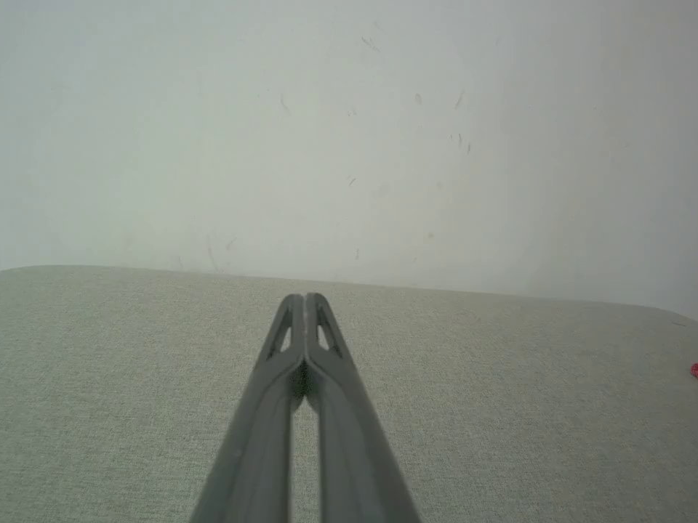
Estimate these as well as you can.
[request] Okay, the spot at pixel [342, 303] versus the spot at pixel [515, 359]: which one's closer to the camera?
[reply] spot at pixel [515, 359]
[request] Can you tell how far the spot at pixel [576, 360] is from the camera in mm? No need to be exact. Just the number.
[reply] 397
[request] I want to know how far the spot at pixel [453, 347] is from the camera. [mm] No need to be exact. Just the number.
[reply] 383
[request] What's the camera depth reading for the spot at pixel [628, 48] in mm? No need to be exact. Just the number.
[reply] 559
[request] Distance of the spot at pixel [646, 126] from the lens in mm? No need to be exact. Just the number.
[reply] 613
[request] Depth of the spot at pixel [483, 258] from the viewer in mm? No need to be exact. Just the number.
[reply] 691
